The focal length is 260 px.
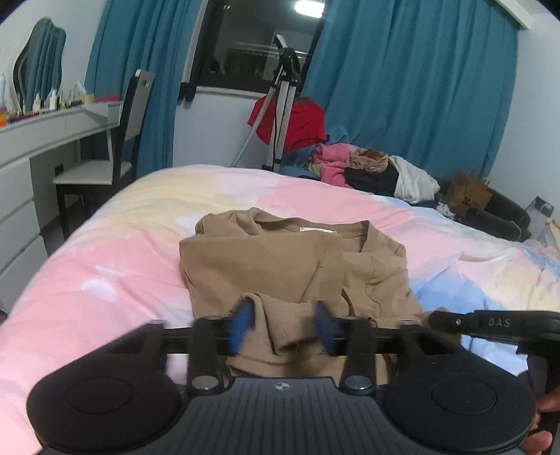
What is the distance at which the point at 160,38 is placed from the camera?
106.1 cm

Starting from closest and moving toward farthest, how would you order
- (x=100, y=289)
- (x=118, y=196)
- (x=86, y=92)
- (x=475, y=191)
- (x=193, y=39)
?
1. (x=100, y=289)
2. (x=118, y=196)
3. (x=86, y=92)
4. (x=193, y=39)
5. (x=475, y=191)

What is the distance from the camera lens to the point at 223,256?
0.754 feet

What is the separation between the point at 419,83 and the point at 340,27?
62.8cm

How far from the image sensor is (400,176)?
116.4cm

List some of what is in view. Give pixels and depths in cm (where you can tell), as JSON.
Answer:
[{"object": "chair", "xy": [104, 168], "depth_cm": 112.3}, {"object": "tripod", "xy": [283, 104], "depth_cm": 95.4}, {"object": "grey dresser", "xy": [42, 139]}, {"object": "pastel bed cover", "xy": [116, 252], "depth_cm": 27.2}, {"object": "tan shirt", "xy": [280, 259], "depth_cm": 23.3}]

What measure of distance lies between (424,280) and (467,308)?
0.093 meters

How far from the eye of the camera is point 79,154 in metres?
1.259

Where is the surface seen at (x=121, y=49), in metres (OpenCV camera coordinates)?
(-1.013, -1.225, 1.061)

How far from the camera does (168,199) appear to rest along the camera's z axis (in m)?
0.405

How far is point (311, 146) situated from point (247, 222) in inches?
47.03

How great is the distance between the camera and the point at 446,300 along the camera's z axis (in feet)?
1.136

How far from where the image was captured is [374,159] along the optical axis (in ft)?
4.125

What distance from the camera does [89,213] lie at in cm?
134.5

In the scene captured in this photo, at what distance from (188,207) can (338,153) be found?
1.120 m

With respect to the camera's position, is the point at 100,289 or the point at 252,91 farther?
the point at 252,91

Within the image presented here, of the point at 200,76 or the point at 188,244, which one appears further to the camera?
the point at 200,76

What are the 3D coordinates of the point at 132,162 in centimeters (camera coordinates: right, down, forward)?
(-85.5, -46.5, 126.6)
